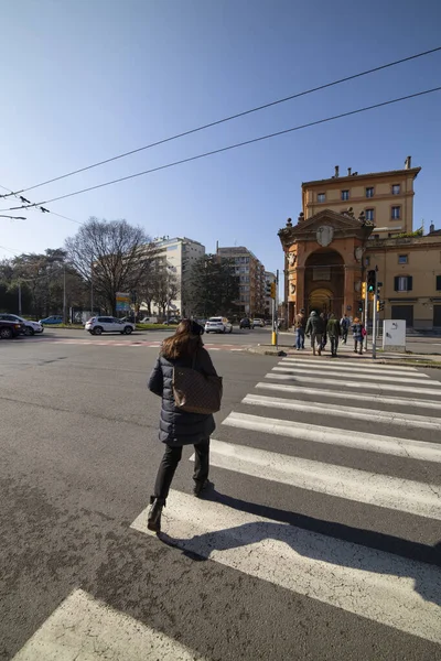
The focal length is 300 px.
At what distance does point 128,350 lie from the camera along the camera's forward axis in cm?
1523

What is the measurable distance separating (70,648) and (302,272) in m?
34.2

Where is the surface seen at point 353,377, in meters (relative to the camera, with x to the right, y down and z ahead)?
(3.81, 1.34, 8.73)

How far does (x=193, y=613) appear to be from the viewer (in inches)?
73.2

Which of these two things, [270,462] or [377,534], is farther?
[270,462]

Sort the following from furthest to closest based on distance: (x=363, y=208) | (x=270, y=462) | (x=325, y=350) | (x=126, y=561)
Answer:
(x=363, y=208)
(x=325, y=350)
(x=270, y=462)
(x=126, y=561)

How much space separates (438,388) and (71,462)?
8.07 metres

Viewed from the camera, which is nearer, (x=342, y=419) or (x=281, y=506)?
(x=281, y=506)

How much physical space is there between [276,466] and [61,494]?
7.73 ft

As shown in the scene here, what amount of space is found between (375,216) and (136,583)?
159 ft

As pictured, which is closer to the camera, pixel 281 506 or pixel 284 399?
pixel 281 506

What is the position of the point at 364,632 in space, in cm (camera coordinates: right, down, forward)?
(82, 173, 174)

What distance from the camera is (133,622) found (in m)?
1.79

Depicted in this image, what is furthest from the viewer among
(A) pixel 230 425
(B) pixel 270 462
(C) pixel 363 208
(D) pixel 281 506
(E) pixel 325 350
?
(C) pixel 363 208

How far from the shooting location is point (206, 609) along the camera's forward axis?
1882mm

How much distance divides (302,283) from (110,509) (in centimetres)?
3268

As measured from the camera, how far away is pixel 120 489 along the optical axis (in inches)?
125

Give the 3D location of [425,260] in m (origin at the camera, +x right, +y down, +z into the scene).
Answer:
(22.85, -7.82, 34.00)

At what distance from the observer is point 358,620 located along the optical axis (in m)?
1.81

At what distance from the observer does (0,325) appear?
851 inches

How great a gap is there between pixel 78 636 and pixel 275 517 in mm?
1666

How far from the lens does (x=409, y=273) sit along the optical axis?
1364 inches

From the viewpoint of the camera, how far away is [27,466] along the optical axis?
3.64 m
